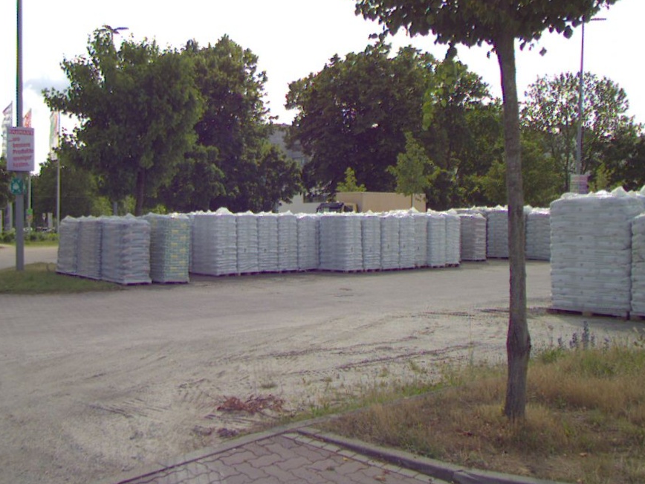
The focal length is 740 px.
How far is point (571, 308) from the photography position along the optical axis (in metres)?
12.9

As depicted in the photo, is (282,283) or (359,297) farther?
(282,283)

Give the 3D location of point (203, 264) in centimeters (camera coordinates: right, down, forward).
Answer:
(-350, 63, 2129)

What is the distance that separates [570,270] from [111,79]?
43.8 ft

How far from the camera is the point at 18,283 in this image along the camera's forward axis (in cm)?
1665

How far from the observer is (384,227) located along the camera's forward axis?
79.5 feet

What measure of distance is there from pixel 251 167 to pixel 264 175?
4.86 ft

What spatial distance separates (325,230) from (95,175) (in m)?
7.38

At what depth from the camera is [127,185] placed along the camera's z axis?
21140 mm

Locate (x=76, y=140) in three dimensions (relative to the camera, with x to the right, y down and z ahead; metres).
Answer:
(-7.60, -3.02, 21.90)

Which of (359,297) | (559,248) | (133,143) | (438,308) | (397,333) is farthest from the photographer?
(133,143)

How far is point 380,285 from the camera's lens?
1911 cm

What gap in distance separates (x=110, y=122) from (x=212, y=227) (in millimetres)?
4405

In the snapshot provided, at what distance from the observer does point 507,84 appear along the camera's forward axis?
497 cm

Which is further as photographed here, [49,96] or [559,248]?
[49,96]

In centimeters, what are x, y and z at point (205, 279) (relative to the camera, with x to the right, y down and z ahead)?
(-316, 97, 1963)

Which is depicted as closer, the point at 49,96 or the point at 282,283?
the point at 282,283

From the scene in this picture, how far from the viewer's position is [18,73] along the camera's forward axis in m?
19.7

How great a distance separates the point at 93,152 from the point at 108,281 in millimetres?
5205

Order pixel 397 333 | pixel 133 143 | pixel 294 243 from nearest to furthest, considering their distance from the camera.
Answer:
1. pixel 397 333
2. pixel 133 143
3. pixel 294 243

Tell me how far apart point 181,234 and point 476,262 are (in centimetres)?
1403

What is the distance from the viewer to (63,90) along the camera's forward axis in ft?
71.2

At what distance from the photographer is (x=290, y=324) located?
11.2 m
